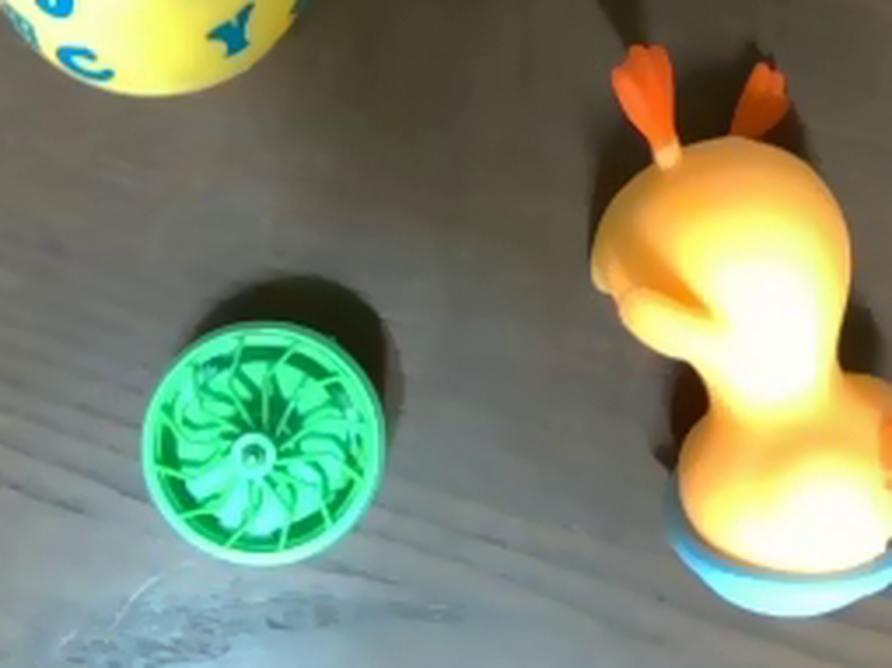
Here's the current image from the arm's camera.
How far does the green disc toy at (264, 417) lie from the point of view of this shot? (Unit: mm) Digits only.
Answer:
240
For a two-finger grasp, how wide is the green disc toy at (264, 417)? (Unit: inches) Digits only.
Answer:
2.0
